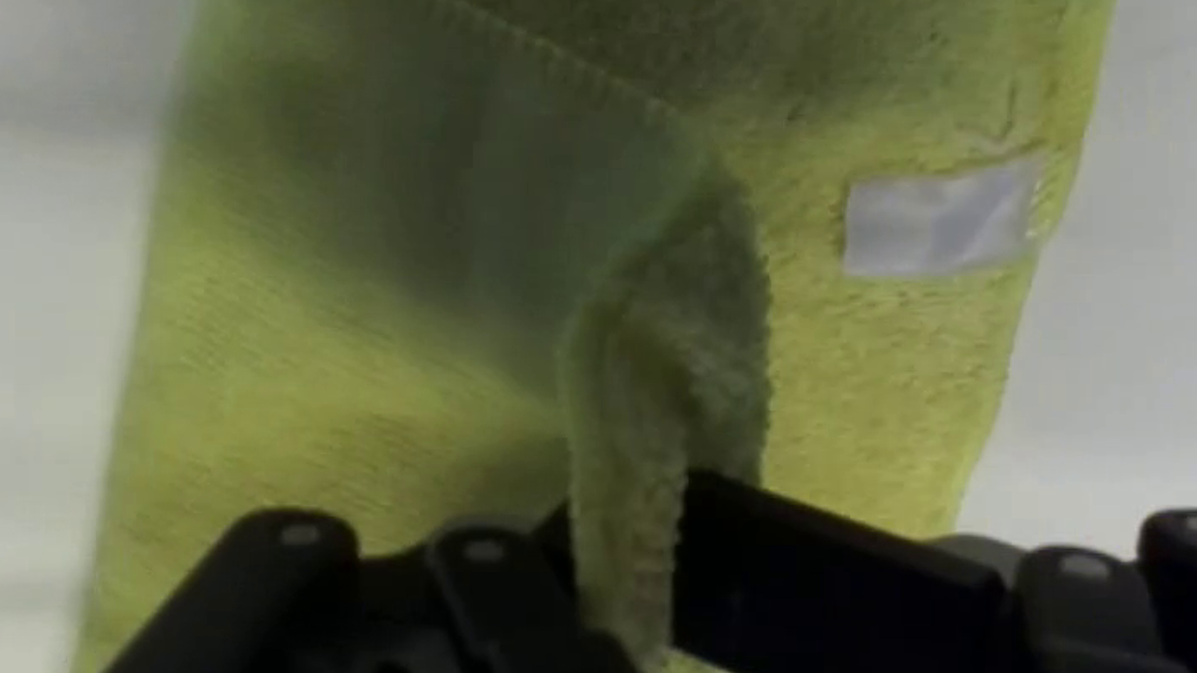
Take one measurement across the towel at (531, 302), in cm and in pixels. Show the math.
True span ≈ 15.5 cm
Edges: (149, 258), (1005, 358)
Apparent span = √((1005 − 149)² + (358 − 258)²) = 862 px
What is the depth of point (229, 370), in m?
0.20
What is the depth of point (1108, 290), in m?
0.23
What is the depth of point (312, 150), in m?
0.19
